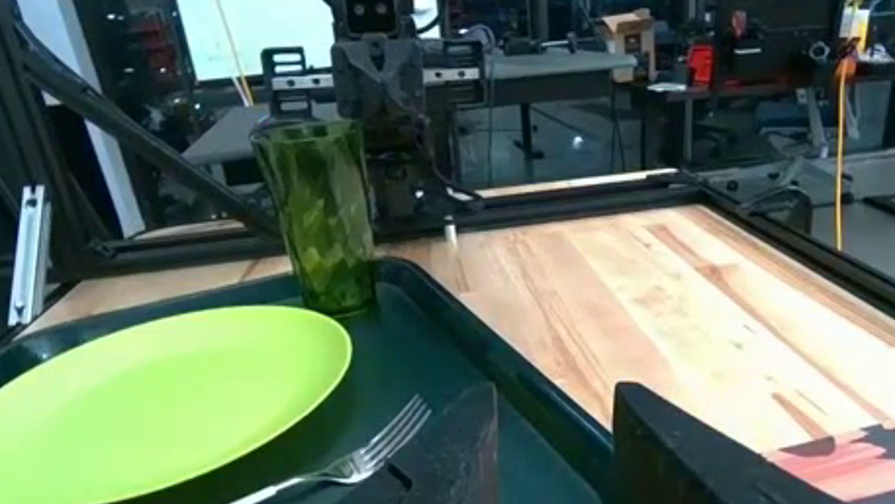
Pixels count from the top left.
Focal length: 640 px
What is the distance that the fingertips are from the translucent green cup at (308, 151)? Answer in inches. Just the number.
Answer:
16.8
